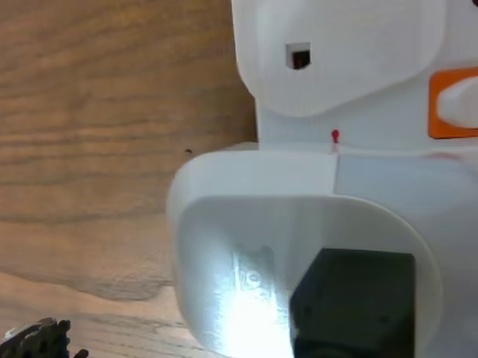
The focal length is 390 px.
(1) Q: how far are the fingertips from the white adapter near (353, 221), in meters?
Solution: 0.045
